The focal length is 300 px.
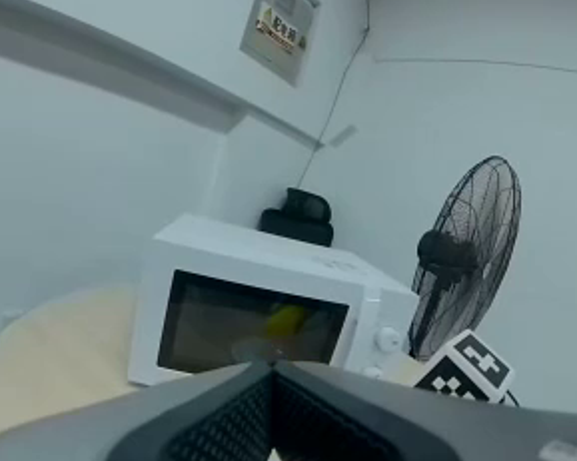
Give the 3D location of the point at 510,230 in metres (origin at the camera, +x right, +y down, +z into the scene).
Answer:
(0.877, 0.005, 1.065)

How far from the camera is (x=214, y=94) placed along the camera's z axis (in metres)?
1.28

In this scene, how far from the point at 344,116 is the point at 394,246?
0.86 metres

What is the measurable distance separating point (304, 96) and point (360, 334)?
146.7cm

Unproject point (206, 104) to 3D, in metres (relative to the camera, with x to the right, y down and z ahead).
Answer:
(-0.376, -0.589, 1.306)

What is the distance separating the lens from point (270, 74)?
137.3 centimetres

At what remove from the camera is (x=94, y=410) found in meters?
0.07

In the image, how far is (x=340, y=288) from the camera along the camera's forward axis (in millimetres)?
452

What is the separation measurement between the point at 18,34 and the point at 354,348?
4.245ft

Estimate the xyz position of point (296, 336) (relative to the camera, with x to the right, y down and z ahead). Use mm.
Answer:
(14, 166, 460)

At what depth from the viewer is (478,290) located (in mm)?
1083

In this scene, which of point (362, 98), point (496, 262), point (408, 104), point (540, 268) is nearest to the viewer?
point (496, 262)

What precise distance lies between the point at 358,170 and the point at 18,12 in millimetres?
1791

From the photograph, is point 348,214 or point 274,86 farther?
point 348,214

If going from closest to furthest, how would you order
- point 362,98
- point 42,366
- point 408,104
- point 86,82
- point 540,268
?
point 42,366 → point 86,82 → point 540,268 → point 408,104 → point 362,98

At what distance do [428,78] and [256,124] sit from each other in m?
1.05

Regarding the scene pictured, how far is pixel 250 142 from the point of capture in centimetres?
148.1

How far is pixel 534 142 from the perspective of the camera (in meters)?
1.27

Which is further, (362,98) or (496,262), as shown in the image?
(362,98)

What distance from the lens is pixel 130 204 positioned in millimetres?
1163

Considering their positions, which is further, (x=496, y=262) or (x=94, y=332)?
(x=496, y=262)

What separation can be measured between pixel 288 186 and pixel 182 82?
0.84m

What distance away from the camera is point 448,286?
1.11 meters
